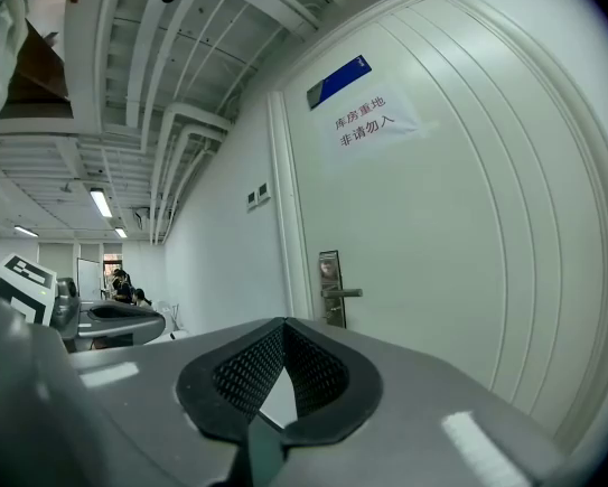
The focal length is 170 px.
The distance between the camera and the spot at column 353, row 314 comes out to 0.487 m.
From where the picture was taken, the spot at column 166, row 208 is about 2.363 m away.
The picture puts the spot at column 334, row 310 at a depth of 0.520 m.
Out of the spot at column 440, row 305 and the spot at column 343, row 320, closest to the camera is the spot at column 440, row 305.
